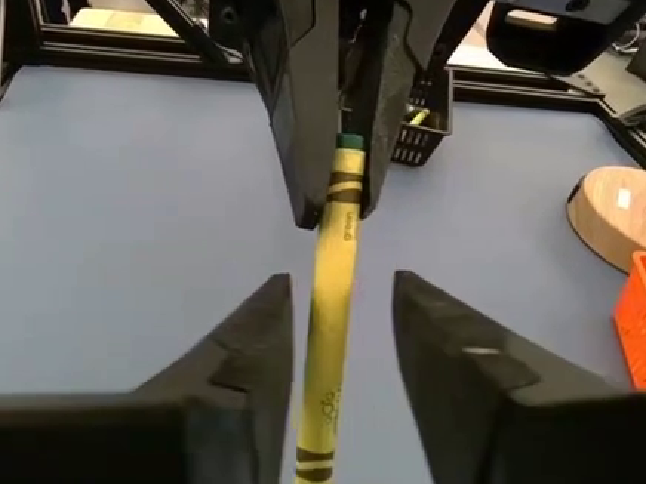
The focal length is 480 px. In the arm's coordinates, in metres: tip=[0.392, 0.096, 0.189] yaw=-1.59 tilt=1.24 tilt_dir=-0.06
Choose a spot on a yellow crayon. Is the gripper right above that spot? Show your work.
Yellow crayon: at (325, 311)
Spot straight below the gripper: (342, 300)
Gap right in the picture ≈ -0.004 m
Gap up in the picture ≈ -0.002 m
Picture right, in the arm's axes = (cos(yaw), sin(yaw)) = (cos(-1.59), sin(-1.59)) = (-0.019, -1.000)
Picture up, in the arm's axes = (-sin(yaw), cos(yaw)) = (1.000, -0.019)
Move = gap right * picture right + gap up * picture up = -0.004 * (-0.019, -1.000) + (-0.002) * (1.000, -0.019) = (-0.002, 0.004) m
Goal = tip + move = (0.392, 0.096) + (-0.002, 0.004) = (0.390, 0.100) m
Length of the move = sqrt((-0.002)^2 + 0.004^2) = 0.004 m
Lined up (within 0.02 m)? 0.004 < 0.02, so yes
